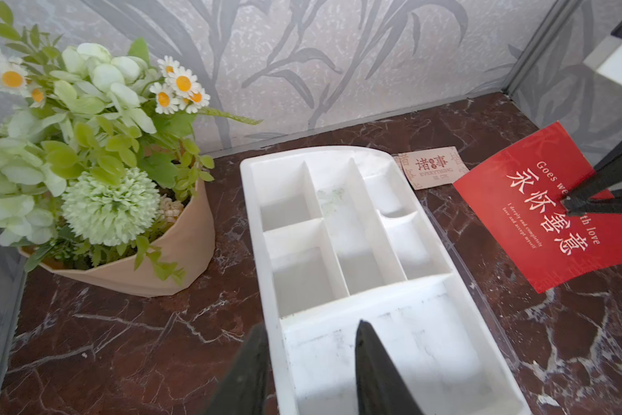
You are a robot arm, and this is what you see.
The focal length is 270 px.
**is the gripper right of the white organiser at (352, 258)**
Nope.

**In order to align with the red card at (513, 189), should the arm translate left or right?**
For the red card, it's right.

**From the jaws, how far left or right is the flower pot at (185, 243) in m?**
0.157 m left or so.

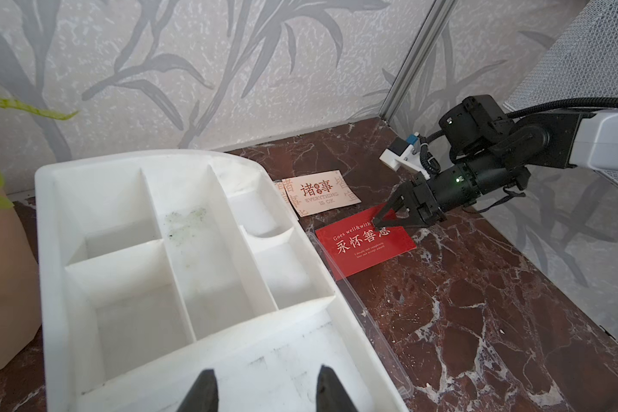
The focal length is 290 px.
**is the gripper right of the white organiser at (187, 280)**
Yep.

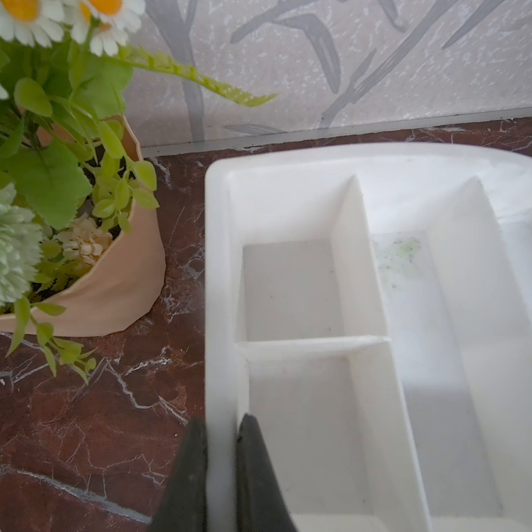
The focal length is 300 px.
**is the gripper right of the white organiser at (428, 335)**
Nope.

